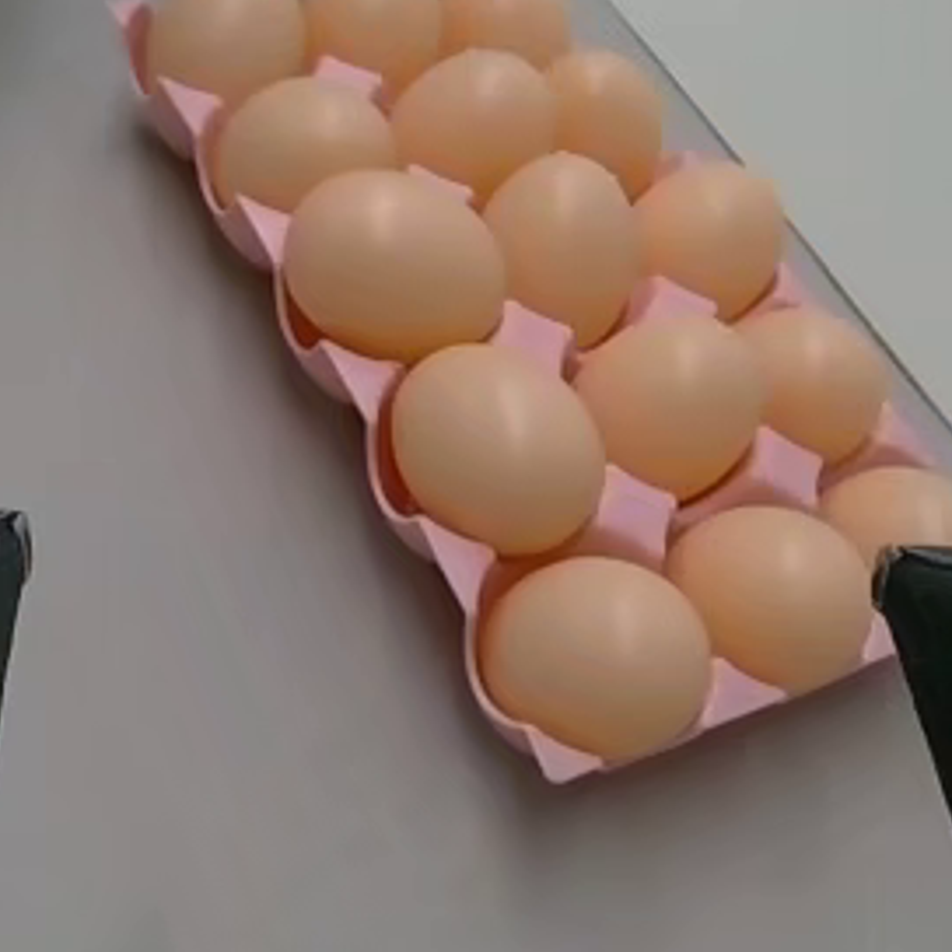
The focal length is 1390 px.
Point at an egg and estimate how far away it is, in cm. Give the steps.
Position in the image: (596, 645)
Opposite edges: (497, 603), (701, 704)
Size in the image = √((701 - 497)² + (704 - 603)²) = 228 px
Real size ≈ 4.1 cm
Depth = focal length × real size / size in the image = 1390 × 4.1 / 228 = 25.0 cm
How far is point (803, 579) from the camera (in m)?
0.276
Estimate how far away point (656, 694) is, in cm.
25.0
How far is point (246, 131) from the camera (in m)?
0.318
